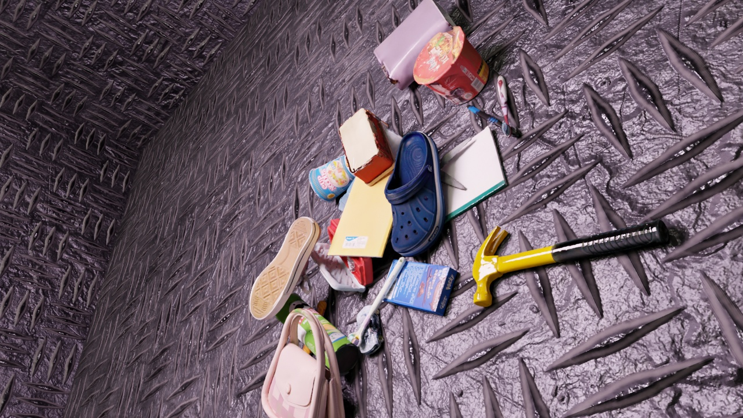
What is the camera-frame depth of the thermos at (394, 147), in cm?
123.0
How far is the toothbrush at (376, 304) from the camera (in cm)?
101.3
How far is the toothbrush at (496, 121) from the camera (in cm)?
104.6
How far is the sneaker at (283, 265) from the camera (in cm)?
114.7
